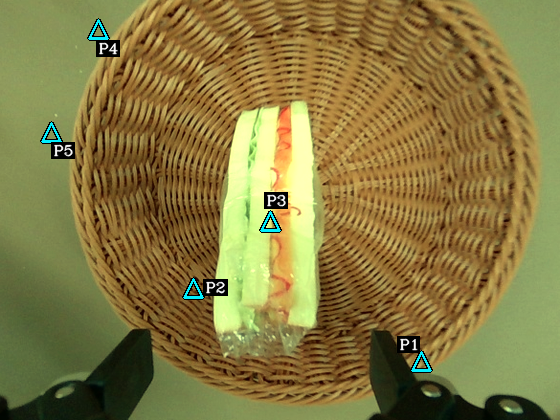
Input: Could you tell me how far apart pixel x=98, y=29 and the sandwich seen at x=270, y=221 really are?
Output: 8.1 inches.
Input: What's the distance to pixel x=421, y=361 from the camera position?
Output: 9.6 inches.
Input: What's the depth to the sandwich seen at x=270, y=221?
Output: 7.5 inches.
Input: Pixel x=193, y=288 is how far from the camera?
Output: 11.4 inches.
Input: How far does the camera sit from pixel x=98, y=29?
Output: 10.9 inches.
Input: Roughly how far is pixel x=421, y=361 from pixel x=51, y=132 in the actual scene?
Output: 12.6 inches.
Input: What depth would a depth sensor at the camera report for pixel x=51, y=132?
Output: 11.5 inches.
